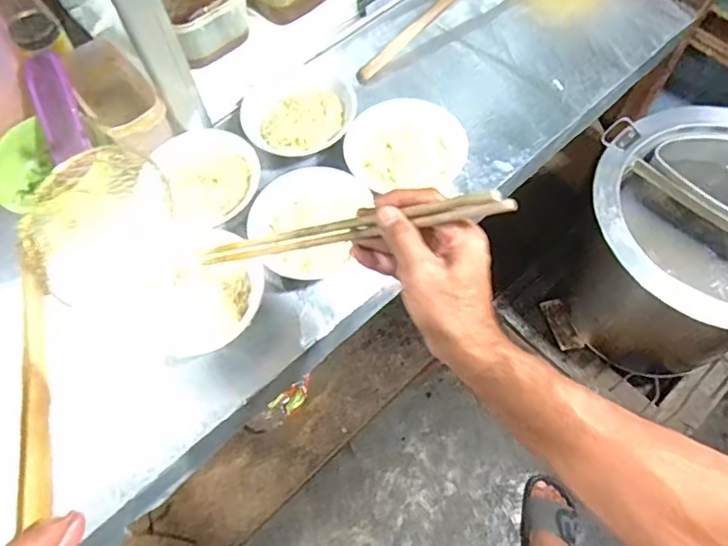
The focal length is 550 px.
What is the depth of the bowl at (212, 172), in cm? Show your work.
Opposite edges: (151, 158), (258, 158)
Real span ≈ 14.4 cm
Apparent span = 258 − 151 = 107 px
Distance from the camera = focal length × real span ÷ apparent span = 550 × 14.4 ÷ 107 = 74.0 cm
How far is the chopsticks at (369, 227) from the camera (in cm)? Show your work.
Opposite edges: (198, 257), (509, 199)
Real span ≈ 28.5 cm
Apparent span = √((509 − 198)² + (257 − 199)²) = 316 px
Distance from the camera = focal length × real span ÷ apparent span = 550 × 28.5 ÷ 316 = 49.6 cm
